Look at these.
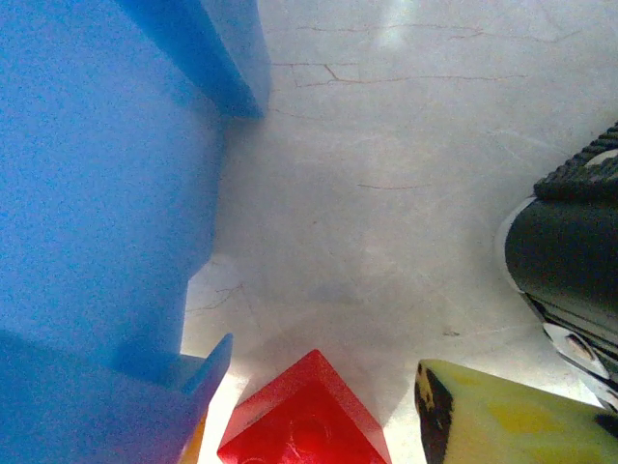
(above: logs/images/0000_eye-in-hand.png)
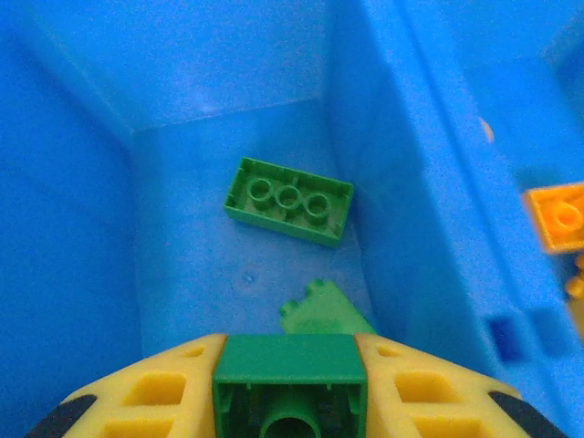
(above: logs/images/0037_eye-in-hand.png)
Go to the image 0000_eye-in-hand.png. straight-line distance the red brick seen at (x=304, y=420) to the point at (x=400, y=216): 5.7 cm
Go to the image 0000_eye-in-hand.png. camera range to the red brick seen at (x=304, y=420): 8.8 cm
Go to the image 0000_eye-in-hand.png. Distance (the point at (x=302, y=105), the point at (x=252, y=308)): 5.7 cm
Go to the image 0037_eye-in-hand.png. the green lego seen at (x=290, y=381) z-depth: 7.1 cm
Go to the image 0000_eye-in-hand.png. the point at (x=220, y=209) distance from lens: 10.4 cm
